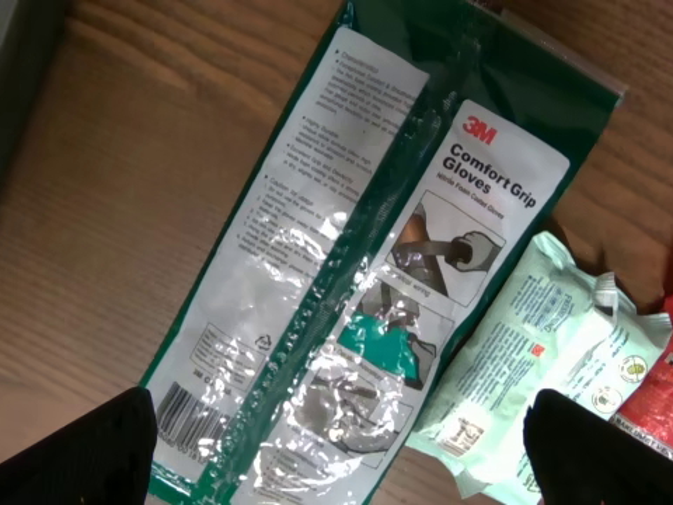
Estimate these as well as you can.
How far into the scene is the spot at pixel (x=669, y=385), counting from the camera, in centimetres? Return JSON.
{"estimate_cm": 20.9}
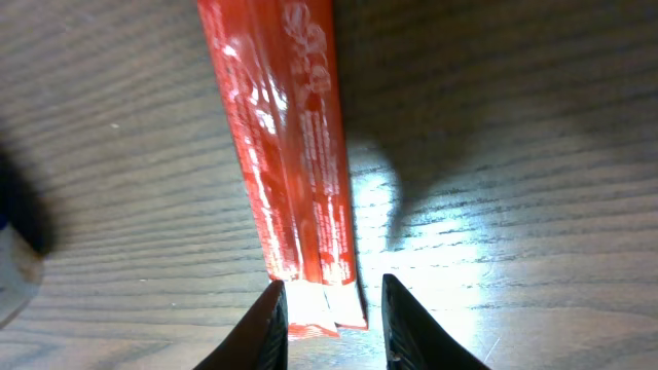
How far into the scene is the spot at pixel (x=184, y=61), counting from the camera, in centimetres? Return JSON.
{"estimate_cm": 8.7}
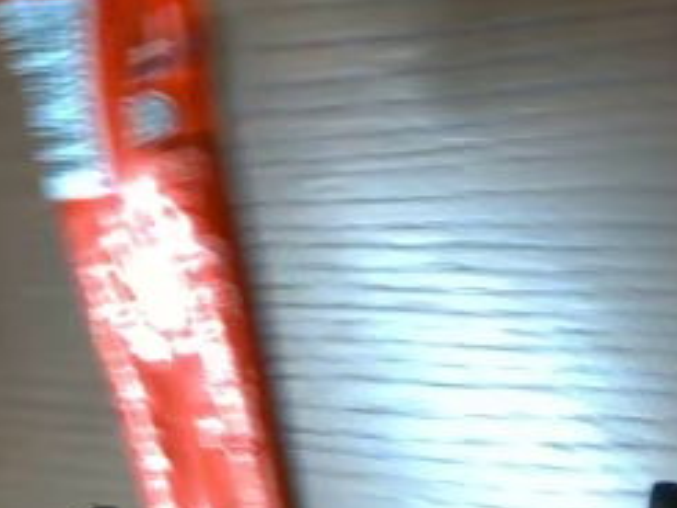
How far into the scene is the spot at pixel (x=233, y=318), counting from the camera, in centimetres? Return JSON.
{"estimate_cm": 15.7}
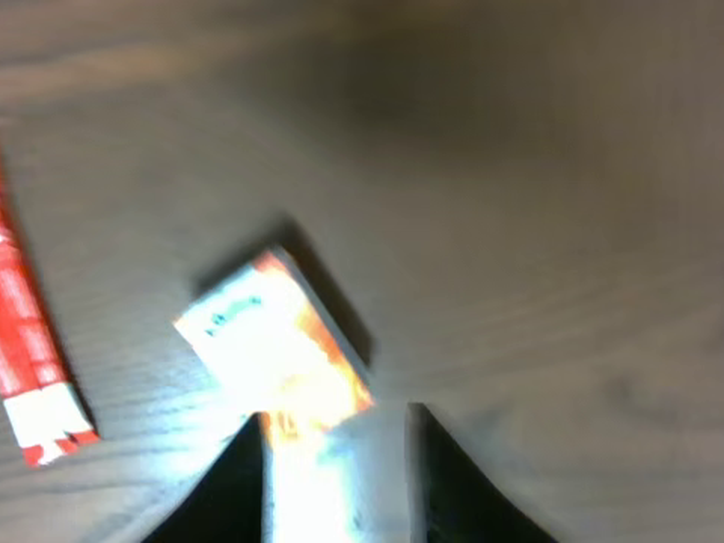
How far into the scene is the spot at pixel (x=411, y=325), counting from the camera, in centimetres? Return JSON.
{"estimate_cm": 23.0}
